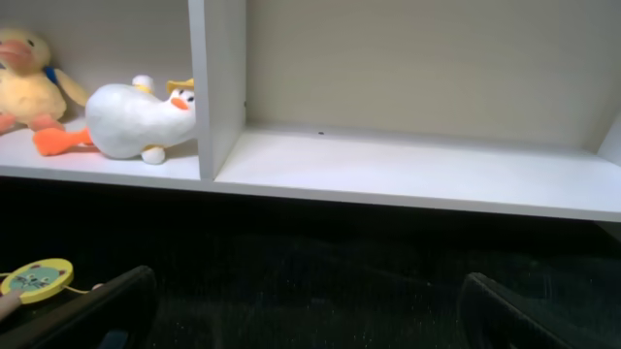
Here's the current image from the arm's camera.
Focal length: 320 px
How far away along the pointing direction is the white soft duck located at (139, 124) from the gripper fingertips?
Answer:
That'd be 0.243 meters.
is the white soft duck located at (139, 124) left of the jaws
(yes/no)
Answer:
Yes.
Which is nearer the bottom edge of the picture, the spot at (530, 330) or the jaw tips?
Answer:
The spot at (530, 330) is closer to the bottom edge than the jaw tips.
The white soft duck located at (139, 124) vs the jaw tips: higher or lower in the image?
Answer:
The white soft duck located at (139, 124) is higher in the image.
